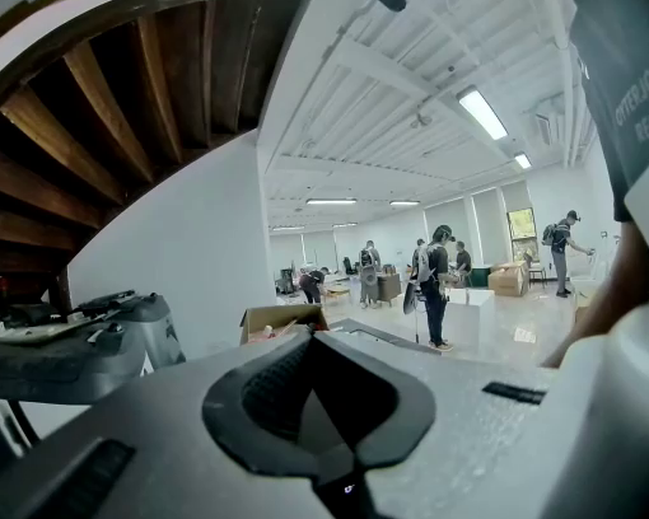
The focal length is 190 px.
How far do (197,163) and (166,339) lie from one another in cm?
139.7

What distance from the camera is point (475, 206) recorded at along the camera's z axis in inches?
176.46

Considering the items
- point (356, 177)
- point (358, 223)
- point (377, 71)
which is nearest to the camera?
point (377, 71)

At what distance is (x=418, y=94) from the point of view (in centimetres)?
121.3

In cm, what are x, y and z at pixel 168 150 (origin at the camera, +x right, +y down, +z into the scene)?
(-112.1, -76.9, 99.4)

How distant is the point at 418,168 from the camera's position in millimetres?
3331

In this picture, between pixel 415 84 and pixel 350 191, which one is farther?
pixel 350 191

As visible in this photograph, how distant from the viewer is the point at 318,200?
12.630ft

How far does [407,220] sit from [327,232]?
220.5 cm

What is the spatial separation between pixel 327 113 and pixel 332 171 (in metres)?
1.16

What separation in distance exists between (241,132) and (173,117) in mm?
678

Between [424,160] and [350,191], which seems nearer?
[424,160]

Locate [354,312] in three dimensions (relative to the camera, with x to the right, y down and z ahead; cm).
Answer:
(67.0, 118.1, 425.8)

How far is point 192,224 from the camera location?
135.1cm

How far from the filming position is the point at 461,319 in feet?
9.75

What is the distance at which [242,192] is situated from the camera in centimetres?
158.3

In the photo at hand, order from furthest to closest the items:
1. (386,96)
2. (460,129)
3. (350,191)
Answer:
1. (350,191)
2. (460,129)
3. (386,96)

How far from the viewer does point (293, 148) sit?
224.9 cm

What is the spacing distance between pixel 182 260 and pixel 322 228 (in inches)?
153.92

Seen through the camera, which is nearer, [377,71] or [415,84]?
[377,71]

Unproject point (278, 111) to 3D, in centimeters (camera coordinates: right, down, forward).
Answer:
(-34.9, -116.1, 121.9)

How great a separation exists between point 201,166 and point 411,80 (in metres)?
1.91

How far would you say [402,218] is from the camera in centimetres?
502.4
